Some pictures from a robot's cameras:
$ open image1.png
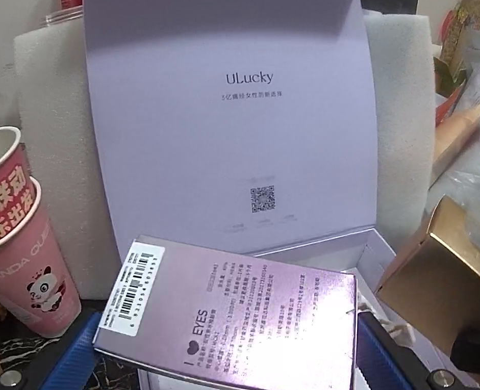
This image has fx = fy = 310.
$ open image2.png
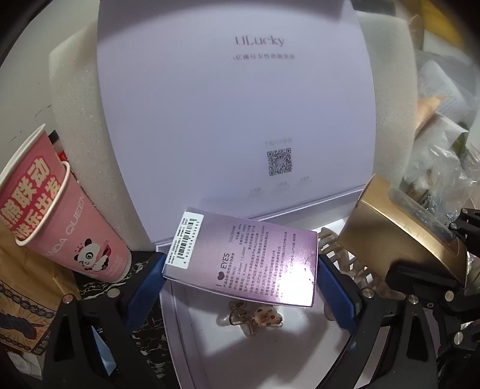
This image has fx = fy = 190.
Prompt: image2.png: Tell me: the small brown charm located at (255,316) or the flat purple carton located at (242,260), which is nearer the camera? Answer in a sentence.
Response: That's the flat purple carton.

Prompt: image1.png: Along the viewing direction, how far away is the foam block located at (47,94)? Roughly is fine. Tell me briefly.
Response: About 19 cm.

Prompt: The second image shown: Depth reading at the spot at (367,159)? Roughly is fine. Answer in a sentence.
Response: It's roughly 15 cm from the lens.

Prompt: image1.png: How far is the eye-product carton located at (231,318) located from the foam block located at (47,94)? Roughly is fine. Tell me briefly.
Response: About 20 cm, straight-line.

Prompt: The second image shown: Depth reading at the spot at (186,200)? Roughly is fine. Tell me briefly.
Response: Looks like 13 cm.

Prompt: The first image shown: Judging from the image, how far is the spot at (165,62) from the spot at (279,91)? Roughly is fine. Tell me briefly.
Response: Roughly 9 cm in a straight line.

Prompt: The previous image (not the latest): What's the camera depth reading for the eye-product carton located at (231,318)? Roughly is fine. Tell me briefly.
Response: Looks like 10 cm.

